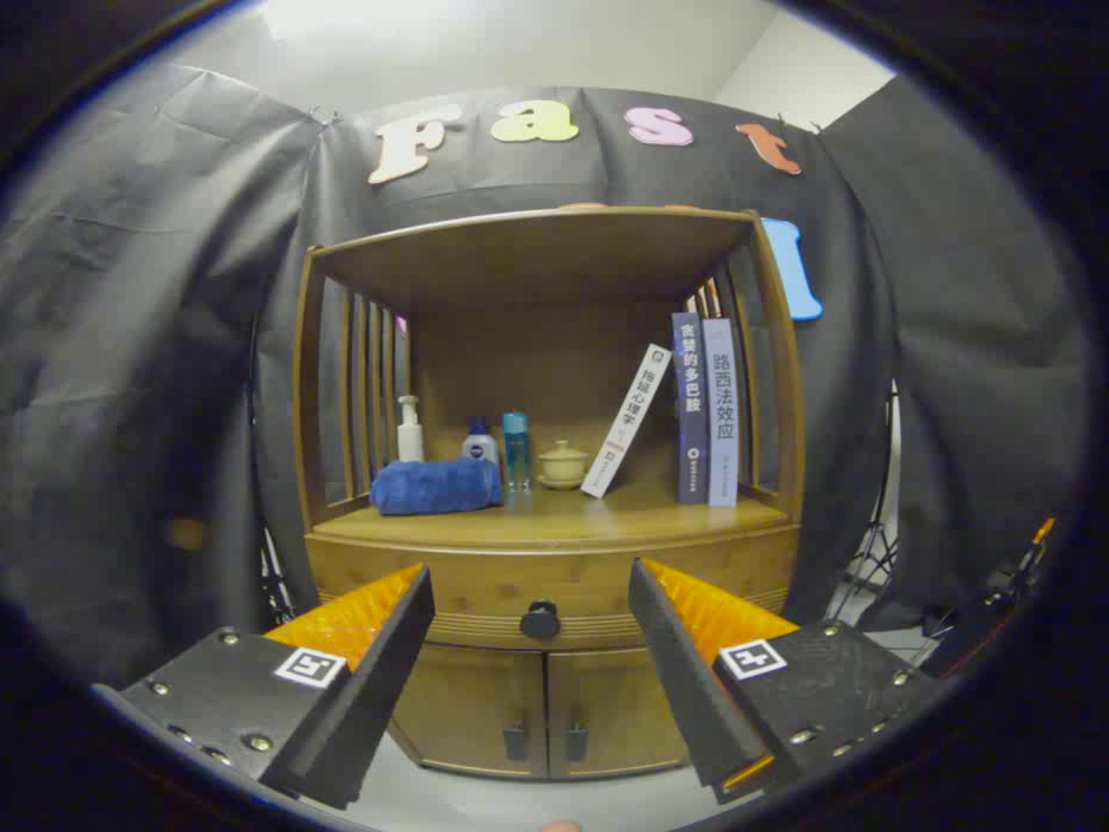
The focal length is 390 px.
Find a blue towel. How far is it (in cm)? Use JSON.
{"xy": [457, 485], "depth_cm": 47.1}
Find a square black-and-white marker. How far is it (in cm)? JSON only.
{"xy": [751, 658], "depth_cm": 6.1}
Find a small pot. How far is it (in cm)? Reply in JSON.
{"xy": [562, 461], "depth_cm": 59.1}
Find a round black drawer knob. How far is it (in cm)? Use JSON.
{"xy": [541, 623], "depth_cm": 29.4}
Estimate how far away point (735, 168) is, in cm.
74.5
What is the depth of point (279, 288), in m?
0.72
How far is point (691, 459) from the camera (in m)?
0.44
